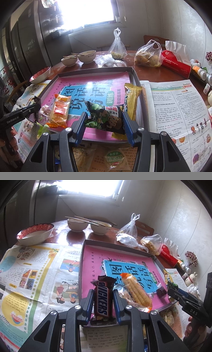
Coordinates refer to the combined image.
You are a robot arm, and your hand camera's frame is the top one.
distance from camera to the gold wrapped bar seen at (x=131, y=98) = 14 cm
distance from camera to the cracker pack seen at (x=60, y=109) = 16 cm
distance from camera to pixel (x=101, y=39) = 106 cm
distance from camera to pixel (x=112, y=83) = 24 cm
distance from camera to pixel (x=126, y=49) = 103 cm
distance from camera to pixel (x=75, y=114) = 18 cm
